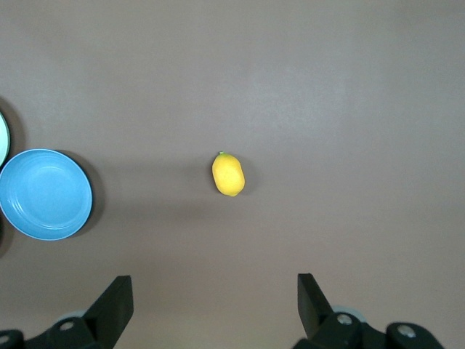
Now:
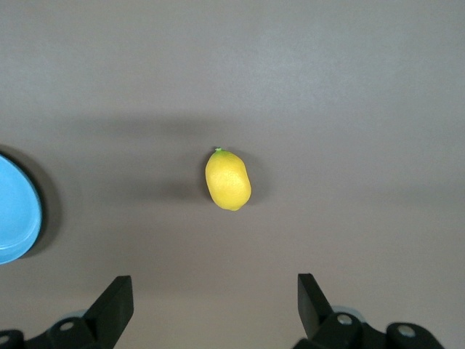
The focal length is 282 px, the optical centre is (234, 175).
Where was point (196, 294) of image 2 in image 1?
[203, 267]
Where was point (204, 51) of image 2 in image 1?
[212, 86]
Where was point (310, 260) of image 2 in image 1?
[291, 238]
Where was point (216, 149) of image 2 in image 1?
[220, 152]
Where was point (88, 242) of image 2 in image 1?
[122, 225]
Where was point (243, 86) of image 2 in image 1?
[239, 109]
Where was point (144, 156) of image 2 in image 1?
[168, 159]
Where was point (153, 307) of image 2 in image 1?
[170, 279]
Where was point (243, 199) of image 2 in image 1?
[238, 187]
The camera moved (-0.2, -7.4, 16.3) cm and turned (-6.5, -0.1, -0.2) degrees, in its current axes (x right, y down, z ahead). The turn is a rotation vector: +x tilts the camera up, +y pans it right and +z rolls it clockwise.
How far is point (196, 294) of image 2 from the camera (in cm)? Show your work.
Match in image 1: (203, 267)
Lens distortion: small
Without the rotation = (203, 267) rotated by (6.5, 0.1, 0.2) degrees = (204, 233)
Shift in y = 233 - 294 = -61 px
Pixels from centre = 233 - 175 = 58 px
Depth = (focal length · move down - pixels from centre · move ahead) / shift = (282 · (-7.4) - 58 · 16.3) / (-61) = (-2086.8 - 945.4) / (-61) = -3032.2 / (-61) = 49.7 cm
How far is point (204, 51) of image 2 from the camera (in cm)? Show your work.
Match in image 1: (212, 86)
Lens distortion: small
Without the rotation = (212, 86) rotated by (6.5, 0.1, 0.2) degrees = (212, 49)
Shift in x = 212 - 204 = 8 px, too small to triangulate
Depth ≈ 38.8 cm
